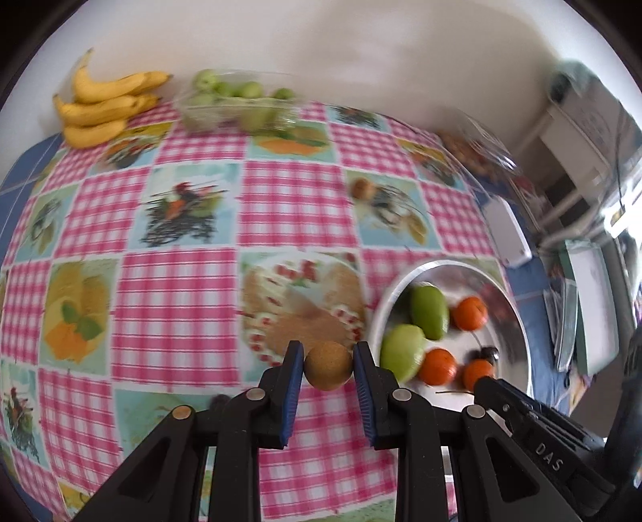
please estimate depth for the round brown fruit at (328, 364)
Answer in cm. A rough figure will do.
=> 11 cm.
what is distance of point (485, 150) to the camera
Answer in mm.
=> Point (485, 150) sits about 330 mm away.
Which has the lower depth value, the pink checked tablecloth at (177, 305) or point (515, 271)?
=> That would be the pink checked tablecloth at (177, 305).
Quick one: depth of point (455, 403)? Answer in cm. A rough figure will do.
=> Somewhere near 21 cm.
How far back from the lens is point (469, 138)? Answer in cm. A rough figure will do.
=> 34 cm.
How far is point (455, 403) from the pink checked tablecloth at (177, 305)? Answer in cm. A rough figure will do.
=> I'd say 29 cm.
